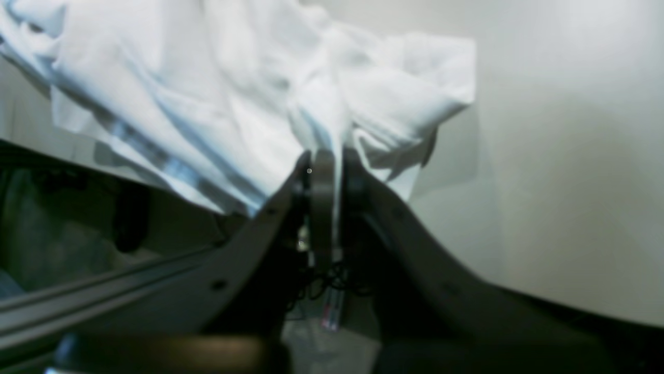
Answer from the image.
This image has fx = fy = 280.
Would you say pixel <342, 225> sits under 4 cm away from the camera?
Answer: no
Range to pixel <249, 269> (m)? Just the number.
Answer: 0.062
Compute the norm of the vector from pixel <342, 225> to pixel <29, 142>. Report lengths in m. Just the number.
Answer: 0.373
